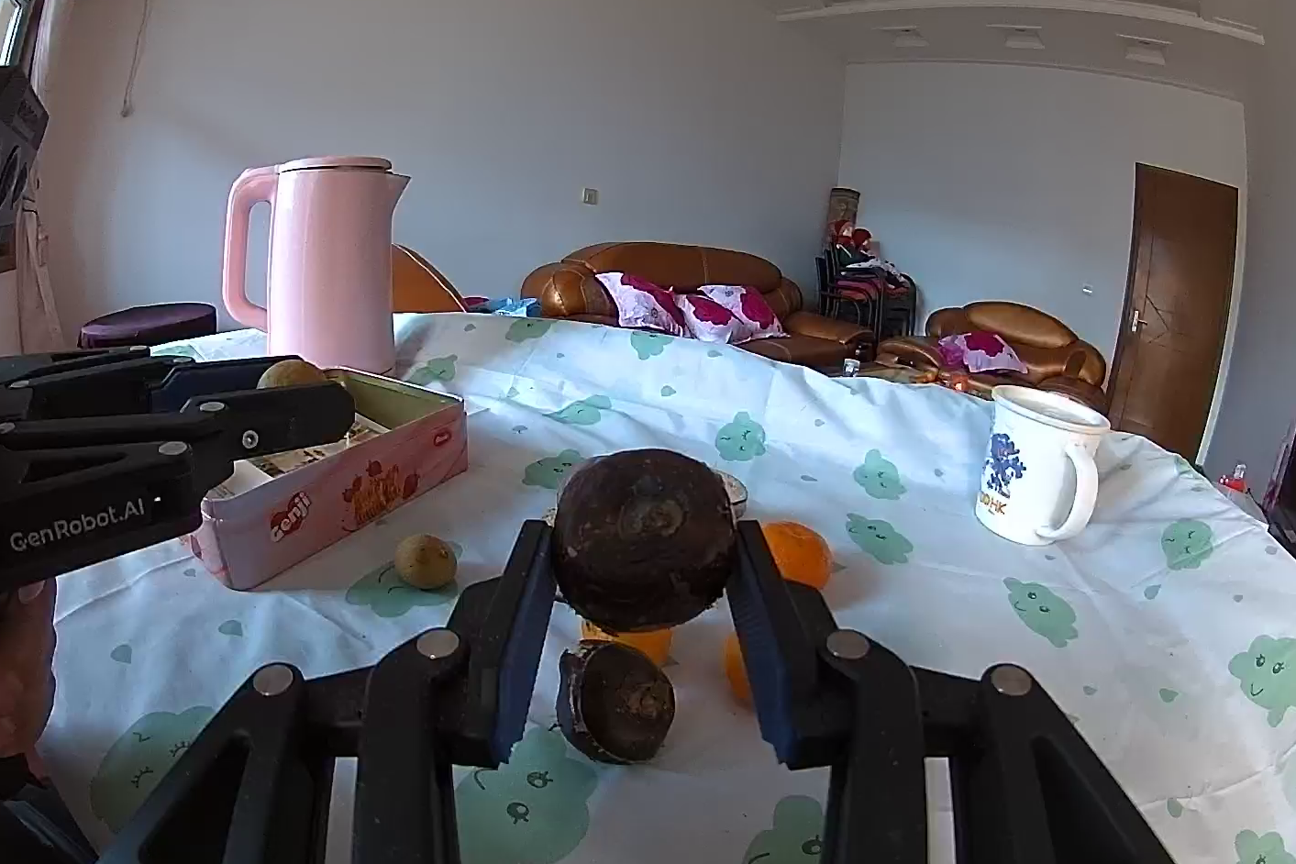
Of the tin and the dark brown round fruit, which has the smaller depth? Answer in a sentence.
It looks like the dark brown round fruit is nearer.
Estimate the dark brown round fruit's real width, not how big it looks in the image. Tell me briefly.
About 36 mm.
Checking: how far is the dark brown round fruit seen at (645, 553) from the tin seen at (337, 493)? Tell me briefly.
It's about 227 mm.
